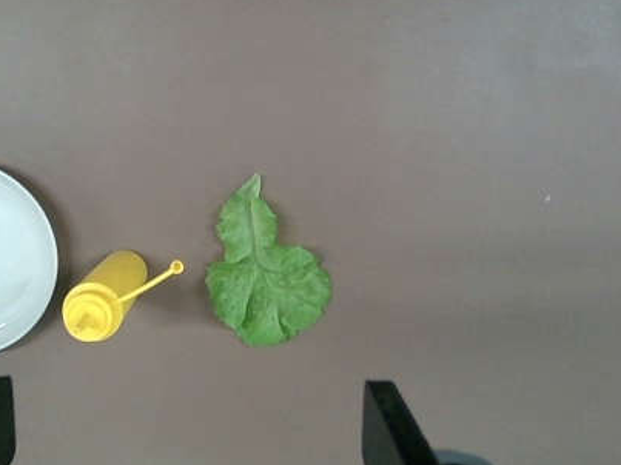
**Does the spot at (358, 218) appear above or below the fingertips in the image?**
above

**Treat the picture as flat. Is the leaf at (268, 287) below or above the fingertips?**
above

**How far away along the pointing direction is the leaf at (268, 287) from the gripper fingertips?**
422 mm

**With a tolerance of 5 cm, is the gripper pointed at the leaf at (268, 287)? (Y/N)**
N

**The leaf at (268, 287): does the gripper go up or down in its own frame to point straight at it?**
down

